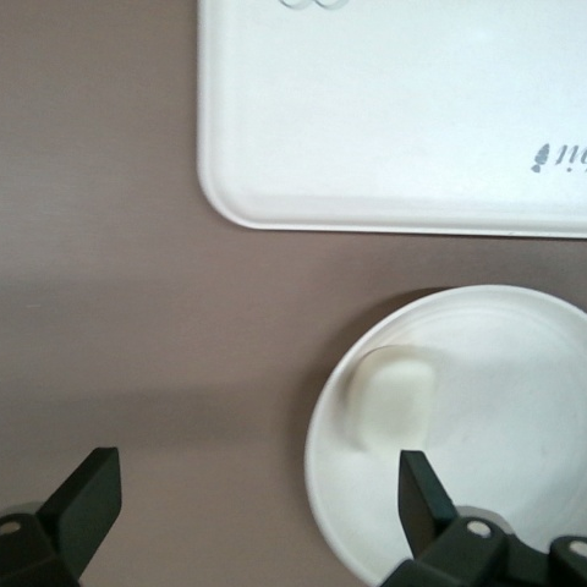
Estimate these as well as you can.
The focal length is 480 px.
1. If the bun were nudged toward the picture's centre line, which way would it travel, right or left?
left
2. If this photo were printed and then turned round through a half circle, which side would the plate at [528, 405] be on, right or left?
left
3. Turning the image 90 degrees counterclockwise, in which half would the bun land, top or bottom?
top
